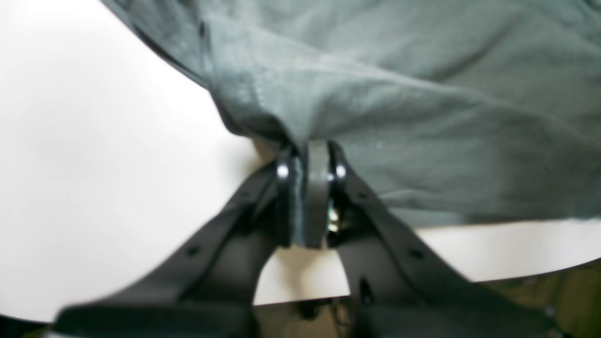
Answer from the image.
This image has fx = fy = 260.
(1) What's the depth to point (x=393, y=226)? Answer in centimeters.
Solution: 7.2 centimeters
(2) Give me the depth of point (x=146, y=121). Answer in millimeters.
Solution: 185 millimeters
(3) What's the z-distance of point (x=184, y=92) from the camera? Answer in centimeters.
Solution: 18.7 centimeters
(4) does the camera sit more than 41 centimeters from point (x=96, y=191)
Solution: no
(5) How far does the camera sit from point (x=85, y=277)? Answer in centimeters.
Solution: 18.5 centimeters
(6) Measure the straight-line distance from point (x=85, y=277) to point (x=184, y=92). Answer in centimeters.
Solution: 15.5 centimeters
